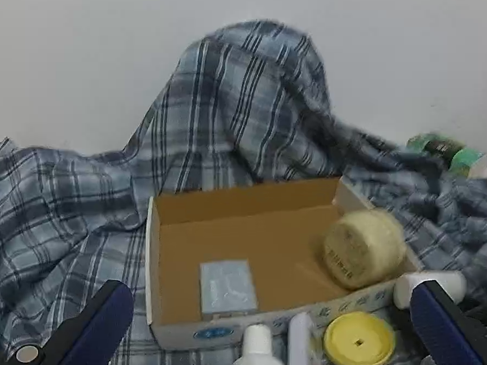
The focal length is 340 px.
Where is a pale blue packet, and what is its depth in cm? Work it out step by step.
Pixel: (227, 285)
Edges: (200, 288), (254, 286)
Span in pixels = √((254 - 200)² + (288 - 286)²) = 54 px
Real span ≈ 4.8 cm
Depth = focal length × real span / span in pixels = 340 × 4.8 / 54 = 30.2 cm
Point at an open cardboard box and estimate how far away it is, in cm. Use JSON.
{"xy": [164, 243], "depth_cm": 35.4}
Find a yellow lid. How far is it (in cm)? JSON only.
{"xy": [359, 341], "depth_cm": 25.0}
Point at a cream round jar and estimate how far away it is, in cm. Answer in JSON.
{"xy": [359, 247], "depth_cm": 28.4}
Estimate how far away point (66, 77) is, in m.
0.404
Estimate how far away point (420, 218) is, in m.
0.390
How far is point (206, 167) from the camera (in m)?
0.373
